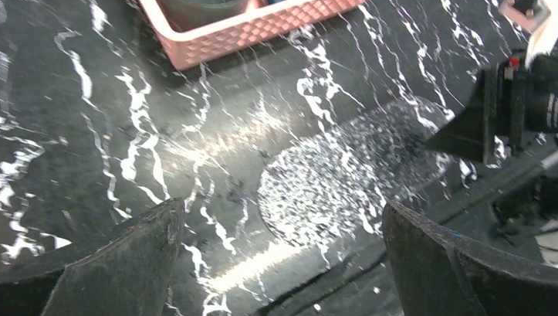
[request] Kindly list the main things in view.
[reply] Pink container, speckled grey flat item, veined dark surface, gripper fingers
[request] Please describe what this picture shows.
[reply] The picture shows a glossy dark surface with white veining, on which a flat speckled grey item lies below a pink container, with dark gripper parts visible at the edges.
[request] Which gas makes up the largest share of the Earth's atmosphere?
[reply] Nitrogen
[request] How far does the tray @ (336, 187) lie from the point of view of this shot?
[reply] 40 cm
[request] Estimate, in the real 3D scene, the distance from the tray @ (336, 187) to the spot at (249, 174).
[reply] 11 cm
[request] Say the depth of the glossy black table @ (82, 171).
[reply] 32 cm
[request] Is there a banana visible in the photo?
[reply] No, there is no banana visible in the photo.
